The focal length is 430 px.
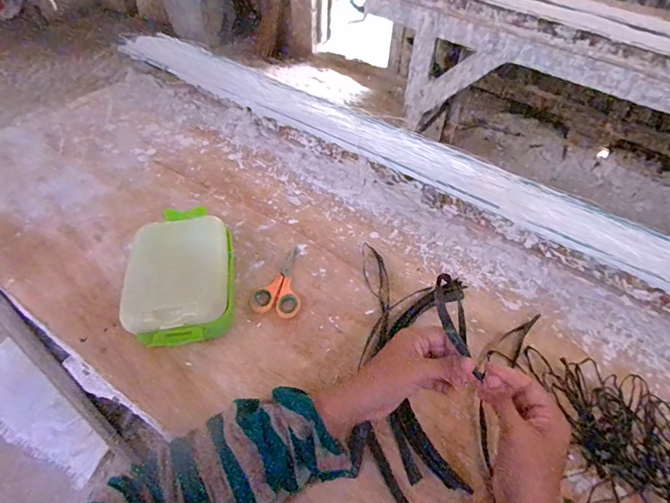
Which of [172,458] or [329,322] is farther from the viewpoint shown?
[329,322]

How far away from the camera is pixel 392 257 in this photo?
61.5 centimetres

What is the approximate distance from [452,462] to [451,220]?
13.98 inches

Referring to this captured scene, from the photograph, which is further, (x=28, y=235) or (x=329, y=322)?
(x=28, y=235)

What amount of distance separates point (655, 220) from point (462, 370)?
2.14m

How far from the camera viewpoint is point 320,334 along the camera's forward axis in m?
0.53

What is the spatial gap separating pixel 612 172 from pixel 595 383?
6.668 feet

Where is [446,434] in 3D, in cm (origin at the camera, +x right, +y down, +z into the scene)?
(11.9, 19.5, 45.7)

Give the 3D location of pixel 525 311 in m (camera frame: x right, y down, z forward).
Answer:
(0.252, 0.080, 0.565)

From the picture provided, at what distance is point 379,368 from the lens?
0.42m

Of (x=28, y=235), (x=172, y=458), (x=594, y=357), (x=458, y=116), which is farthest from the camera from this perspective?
(x=458, y=116)

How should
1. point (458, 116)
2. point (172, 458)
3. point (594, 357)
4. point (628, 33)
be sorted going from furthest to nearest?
point (458, 116), point (628, 33), point (594, 357), point (172, 458)

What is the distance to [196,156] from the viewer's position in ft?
2.47

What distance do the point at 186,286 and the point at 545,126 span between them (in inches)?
93.71

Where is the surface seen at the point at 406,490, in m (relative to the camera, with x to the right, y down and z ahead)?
(0.069, 0.231, 0.414)

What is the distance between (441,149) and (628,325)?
1.198 feet

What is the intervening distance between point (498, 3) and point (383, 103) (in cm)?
151.7

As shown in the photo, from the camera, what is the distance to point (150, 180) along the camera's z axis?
27.49 inches

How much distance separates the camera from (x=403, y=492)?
41.3 centimetres

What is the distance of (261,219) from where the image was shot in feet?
2.14

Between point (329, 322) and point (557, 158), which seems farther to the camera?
point (557, 158)

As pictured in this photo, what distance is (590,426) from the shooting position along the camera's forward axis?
0.46 metres

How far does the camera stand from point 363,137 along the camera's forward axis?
71.7cm
